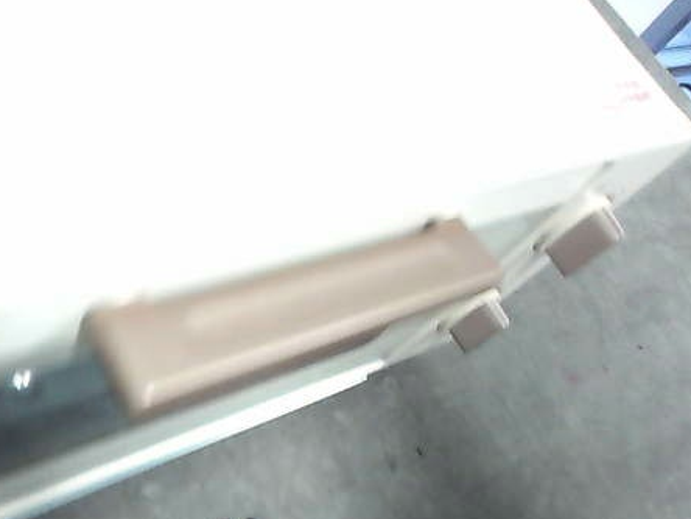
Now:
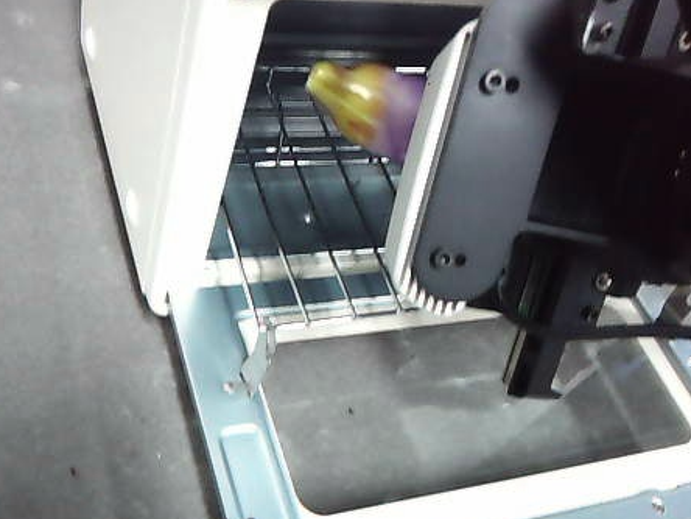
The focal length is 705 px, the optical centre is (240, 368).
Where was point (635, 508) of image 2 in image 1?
out of view
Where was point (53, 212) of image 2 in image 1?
out of view
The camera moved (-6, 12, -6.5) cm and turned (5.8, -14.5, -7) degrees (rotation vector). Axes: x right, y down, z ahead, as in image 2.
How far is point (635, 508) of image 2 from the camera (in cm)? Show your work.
Same point in image 1: out of view, so can't triangulate
Depth ~ 33.5 cm
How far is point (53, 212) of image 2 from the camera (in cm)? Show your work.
Same point in image 1: out of view, so can't triangulate
Depth ~ 41.0 cm
